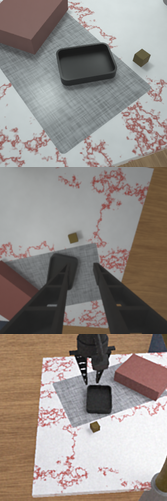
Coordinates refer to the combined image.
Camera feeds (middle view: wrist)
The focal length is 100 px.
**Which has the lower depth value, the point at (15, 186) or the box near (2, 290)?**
Comparing how far the point at (15, 186) and the box near (2, 290) are from the camera, the nearer is the point at (15, 186).

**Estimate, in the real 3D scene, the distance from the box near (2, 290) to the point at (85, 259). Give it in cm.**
The box near (2, 290) and the point at (85, 259) are 35.9 centimeters apart.

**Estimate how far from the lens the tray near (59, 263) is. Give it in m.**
The z-distance from the camera to the tray near (59, 263) is 0.448 meters.

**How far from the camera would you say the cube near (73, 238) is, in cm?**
The cube near (73, 238) lies at roughly 38.7 centimeters from the camera.

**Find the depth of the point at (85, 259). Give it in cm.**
In this image, the depth of the point at (85, 259) is roughly 45.2 centimeters.

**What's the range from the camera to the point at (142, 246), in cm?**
In this image, the depth of the point at (142, 246) is roughly 119.3 centimeters.

